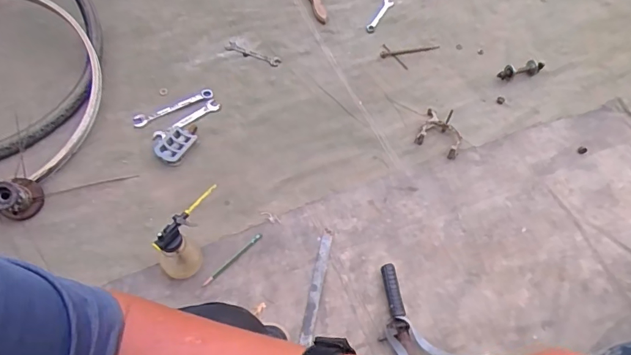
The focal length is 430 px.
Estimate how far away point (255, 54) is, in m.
1.196
